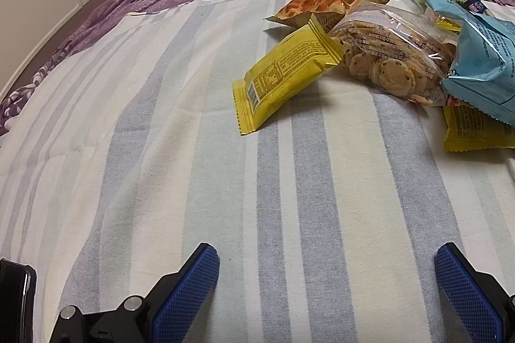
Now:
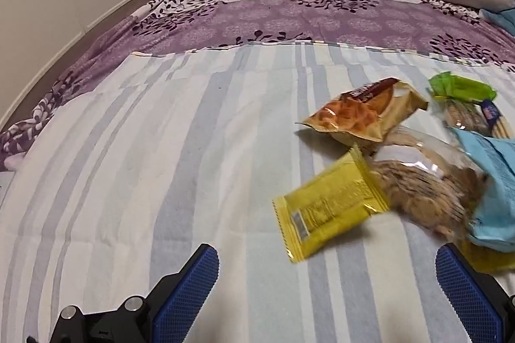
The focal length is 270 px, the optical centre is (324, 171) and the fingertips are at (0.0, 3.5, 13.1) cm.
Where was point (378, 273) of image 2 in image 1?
[339, 142]
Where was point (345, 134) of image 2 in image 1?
[306, 14]
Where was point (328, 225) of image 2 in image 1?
[278, 86]
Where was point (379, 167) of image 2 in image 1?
[338, 34]
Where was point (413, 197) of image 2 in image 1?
[379, 61]
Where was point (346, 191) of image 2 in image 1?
[298, 51]
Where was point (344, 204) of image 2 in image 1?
[295, 63]
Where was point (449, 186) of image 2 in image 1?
[420, 48]
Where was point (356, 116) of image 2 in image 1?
[320, 1]
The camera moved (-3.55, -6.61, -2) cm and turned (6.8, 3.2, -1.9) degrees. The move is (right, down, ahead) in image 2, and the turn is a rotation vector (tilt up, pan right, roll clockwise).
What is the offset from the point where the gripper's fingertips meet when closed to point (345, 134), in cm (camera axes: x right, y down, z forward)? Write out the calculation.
Same point in image 1: (306, 14)
Lens distortion: too large to triangulate
Depth by eye ≈ 21.1 cm
Right of the camera = (x - centre x) · depth / focal length = (345 - 324) · 21.1 / 270 = 1.6 cm
Down from the camera = (y - centre y) · depth / focal length = (134 - 171) · 21.1 / 270 = -2.9 cm
From the fingertips = (right, down, depth) - fingertips = (1.6, -2.9, 21.1) - (0.0, 3.5, 13.1) = (1.6, -6.4, 8.0) cm
Between the fingers? no
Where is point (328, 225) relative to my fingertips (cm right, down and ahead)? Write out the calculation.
Same point in image 1: (278, 86)
Lens distortion: small
Without the rotation = (278, 86) rotated by (-6.8, -3.2, 1.9) degrees = (266, 118)
Parallax in y = 118 - 225 = -107 px
Pixels from centre = 118 - 171 = -53 px
Depth = (focal length · move down - pixels from centre · move ahead) / parallax = (270 · (-6.61) - (-53) · (-2)) / (-107) = (-1784.7 - 106) / (-107) = -1890.7 / (-107) = 17.7 cm
Right of the camera = (x - centre x) · depth / focal length = (328 - 324) · 17.7 / 270 = 0.3 cm
Down from the camera = (y - centre y) · depth / focal length = (225 - 171) · 17.7 / 270 = 3.5 cm
From the fingertips = (right, down, depth) - fingertips = (0.3, 3.5, 17.7) - (0.0, 3.5, 13.1) = (0.3, 0.0, 4.6) cm
Between the fingers? no
